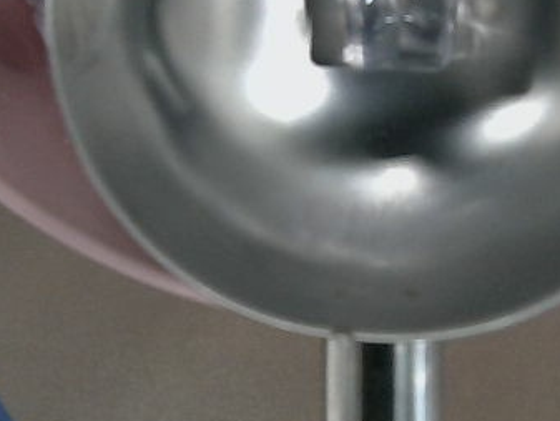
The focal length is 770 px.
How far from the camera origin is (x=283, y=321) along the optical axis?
114 millimetres

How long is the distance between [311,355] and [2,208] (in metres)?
0.107

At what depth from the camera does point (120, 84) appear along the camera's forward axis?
12.4 cm

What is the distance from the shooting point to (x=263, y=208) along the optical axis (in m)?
0.120

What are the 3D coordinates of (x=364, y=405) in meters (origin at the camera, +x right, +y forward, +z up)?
(0.012, 0.109, -0.027)

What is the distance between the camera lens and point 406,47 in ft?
0.399

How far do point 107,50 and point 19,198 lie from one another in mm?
36

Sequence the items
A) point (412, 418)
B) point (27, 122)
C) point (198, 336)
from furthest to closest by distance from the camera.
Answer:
point (198, 336) > point (27, 122) > point (412, 418)

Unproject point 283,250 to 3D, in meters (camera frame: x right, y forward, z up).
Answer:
(0.001, 0.117, -0.006)

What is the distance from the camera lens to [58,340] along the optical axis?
0.250m

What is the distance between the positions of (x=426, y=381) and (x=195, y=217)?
0.043 meters

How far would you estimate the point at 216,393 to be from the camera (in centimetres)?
24.0

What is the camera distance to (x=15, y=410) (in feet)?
0.850

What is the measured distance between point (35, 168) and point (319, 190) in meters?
0.059

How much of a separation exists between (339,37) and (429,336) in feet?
0.163

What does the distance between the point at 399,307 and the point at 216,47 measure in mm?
52

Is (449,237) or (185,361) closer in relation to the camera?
(449,237)

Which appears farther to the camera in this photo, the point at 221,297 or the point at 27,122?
the point at 27,122

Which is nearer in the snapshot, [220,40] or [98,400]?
[220,40]

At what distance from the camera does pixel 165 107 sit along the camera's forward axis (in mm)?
125

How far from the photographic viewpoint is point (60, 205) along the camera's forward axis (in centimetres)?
14.3

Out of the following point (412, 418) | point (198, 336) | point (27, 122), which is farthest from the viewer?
point (198, 336)

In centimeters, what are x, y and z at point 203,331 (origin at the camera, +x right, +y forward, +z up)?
(-2.3, 23.7, -3.7)
